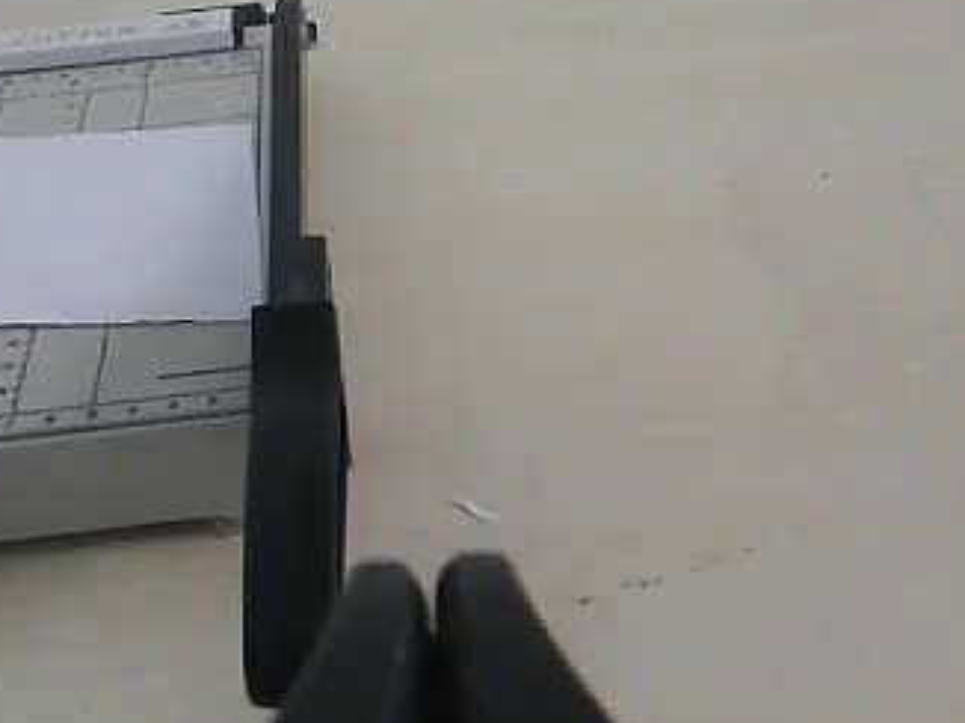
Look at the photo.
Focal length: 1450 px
### How far do the fingertips need to slide left or right to match up with the cutter blade seen at (288, 365)?
3 centimeters left

### By how much should the gripper move forward to bring its tips level with the cutter blade seen at (288, 365)?
20 centimeters

